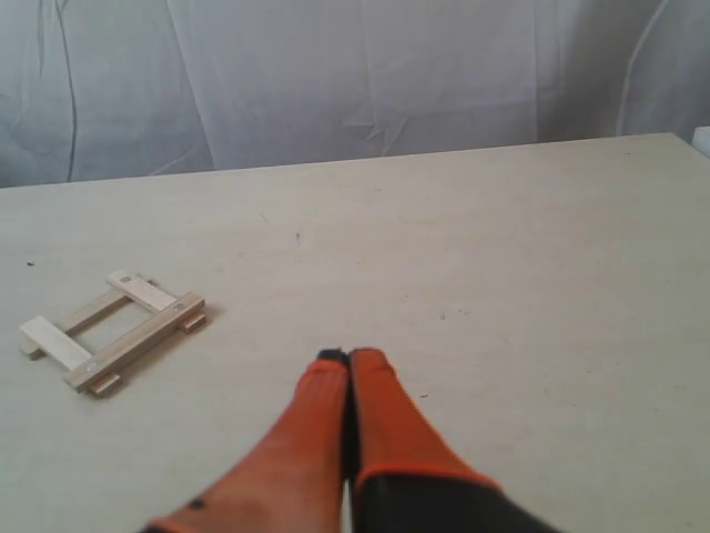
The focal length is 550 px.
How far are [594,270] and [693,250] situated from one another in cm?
9.0

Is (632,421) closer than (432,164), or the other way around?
(632,421)

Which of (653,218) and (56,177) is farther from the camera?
(56,177)

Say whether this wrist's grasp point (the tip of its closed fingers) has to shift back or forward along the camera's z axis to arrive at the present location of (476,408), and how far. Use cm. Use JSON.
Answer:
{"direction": "forward", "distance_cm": 22.3}

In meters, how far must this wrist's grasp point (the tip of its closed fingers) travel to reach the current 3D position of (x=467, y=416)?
0.240

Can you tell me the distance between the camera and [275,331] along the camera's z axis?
423 mm

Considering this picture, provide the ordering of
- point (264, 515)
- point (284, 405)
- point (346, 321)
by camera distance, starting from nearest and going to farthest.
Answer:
point (264, 515) → point (284, 405) → point (346, 321)

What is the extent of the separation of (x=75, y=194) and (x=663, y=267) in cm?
63.9

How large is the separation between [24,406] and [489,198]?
1.463ft

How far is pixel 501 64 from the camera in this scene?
0.730 meters

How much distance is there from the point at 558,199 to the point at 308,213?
0.843 ft

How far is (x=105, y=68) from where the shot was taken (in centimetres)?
76.5

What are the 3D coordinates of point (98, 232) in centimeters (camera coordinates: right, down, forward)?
(-27.3, -1.2, 58.9)

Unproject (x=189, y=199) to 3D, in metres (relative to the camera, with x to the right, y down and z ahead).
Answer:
(-0.192, -0.052, 0.638)

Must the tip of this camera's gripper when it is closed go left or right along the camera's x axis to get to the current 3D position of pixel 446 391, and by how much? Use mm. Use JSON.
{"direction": "right", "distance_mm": 61}

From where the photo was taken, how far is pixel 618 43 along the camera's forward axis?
2.326 ft

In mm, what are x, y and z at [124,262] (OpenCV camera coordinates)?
(-221, 18, 531)

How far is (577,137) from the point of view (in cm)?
78.0

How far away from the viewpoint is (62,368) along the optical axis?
0.411m

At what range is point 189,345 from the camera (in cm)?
41.8

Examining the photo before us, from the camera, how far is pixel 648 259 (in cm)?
45.7

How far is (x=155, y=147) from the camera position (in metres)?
0.826

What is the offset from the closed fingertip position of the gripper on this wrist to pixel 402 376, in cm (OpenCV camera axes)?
(3.3, 5.8, 25.0)

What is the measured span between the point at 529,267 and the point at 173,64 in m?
0.561

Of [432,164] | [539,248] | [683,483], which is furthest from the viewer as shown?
[432,164]

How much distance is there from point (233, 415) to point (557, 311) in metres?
0.245

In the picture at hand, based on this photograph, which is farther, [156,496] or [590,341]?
[590,341]
